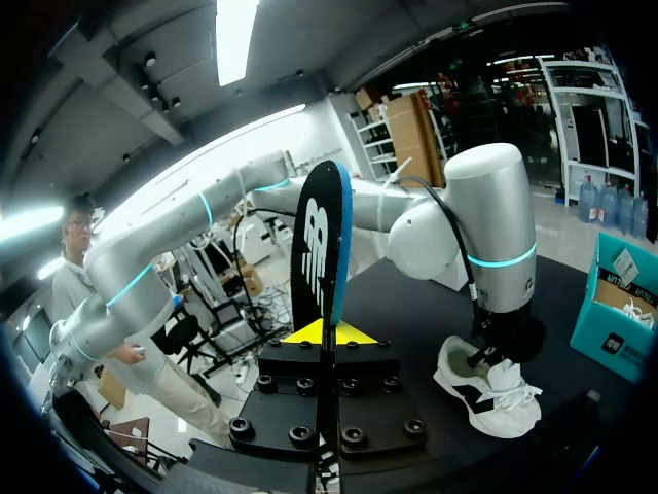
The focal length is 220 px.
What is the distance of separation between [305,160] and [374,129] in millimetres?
1806

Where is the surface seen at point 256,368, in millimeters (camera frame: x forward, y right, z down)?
(1549, -630, 1068)

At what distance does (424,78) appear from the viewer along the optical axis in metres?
3.080

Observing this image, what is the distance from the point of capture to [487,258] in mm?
186

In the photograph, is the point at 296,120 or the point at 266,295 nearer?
the point at 266,295

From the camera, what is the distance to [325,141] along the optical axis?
4.749 m

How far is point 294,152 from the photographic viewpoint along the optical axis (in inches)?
178.65

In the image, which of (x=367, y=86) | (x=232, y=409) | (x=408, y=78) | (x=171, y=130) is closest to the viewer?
(x=232, y=409)

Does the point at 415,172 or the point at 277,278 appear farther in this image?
the point at 415,172

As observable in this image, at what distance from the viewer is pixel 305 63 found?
343.8cm

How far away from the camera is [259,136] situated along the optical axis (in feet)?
13.691

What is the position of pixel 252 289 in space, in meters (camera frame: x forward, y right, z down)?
(2.684, -1.027, 0.613)

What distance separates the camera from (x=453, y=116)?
8.824ft

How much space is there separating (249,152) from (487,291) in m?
4.845

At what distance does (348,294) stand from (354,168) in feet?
15.859

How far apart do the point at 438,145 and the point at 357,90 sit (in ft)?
9.091

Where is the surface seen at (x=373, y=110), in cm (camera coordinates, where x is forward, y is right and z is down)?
(408.6, 94.0, -289.5)

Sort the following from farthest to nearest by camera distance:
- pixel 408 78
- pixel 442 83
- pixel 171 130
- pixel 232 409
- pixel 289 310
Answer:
1. pixel 408 78
2. pixel 171 130
3. pixel 442 83
4. pixel 289 310
5. pixel 232 409

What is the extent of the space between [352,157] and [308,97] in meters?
1.848

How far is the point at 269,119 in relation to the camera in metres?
4.096

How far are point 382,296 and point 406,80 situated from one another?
481.0cm

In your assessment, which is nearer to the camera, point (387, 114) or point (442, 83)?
point (442, 83)

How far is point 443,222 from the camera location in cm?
22.8
